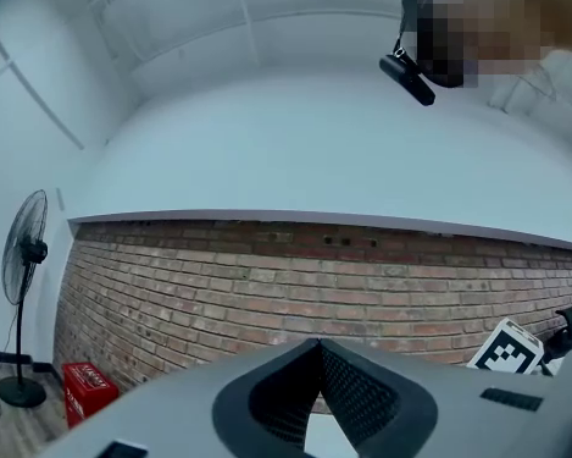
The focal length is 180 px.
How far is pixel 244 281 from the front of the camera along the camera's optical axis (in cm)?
80.6

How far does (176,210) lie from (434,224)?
120.5 centimetres

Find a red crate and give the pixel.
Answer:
[88,385]

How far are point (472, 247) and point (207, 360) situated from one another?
1.364m

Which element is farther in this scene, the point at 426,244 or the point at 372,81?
the point at 372,81

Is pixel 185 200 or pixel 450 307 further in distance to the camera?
pixel 185 200

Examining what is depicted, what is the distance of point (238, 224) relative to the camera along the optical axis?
95.5 cm

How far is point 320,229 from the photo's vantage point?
2.749 ft

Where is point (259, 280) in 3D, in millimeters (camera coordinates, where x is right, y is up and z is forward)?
(-121, -221, 792)

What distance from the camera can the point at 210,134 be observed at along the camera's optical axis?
1.145 meters

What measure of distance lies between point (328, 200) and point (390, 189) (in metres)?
0.275

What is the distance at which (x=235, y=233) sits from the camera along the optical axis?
932 millimetres

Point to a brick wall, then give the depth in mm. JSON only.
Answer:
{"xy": [338, 290], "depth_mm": 693}

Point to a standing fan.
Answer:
[25,290]

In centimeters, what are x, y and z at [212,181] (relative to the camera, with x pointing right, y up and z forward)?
(-37.0, 24.0, 92.4)

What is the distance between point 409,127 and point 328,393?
124.5 centimetres

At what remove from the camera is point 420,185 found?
0.673 metres

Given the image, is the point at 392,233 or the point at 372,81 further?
the point at 372,81

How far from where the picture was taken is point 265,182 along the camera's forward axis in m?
0.838

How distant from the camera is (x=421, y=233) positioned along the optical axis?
2.348ft
